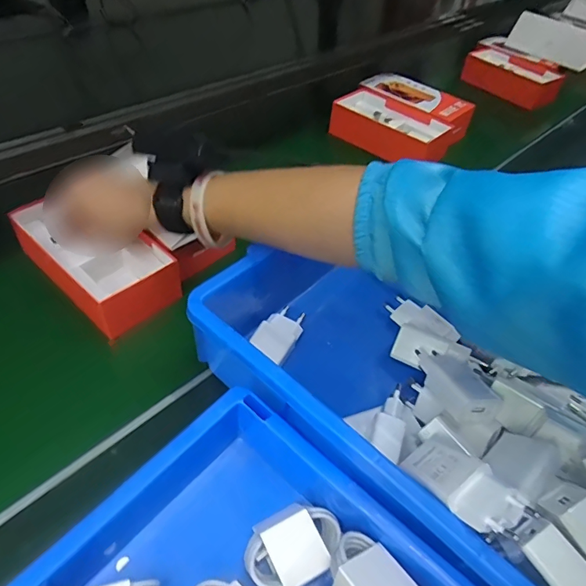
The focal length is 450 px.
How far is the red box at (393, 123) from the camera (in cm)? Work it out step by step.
Edges: (341, 97), (457, 142)
Physical size ≈ 20.6 cm
Apparent size = √((457 - 341)² + (142 - 97)²) = 124 px
Distance from the camera = focal length × physical size / apparent size = 450 × 20.6 / 124 = 74.8 cm
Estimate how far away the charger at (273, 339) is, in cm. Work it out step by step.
Edges: (303, 313), (271, 360)
Physical size ≈ 5.5 cm
Apparent size = √((303 - 271)² + (360 - 313)²) = 57 px
Distance from the camera = focal length × physical size / apparent size = 450 × 5.5 / 57 = 43.4 cm
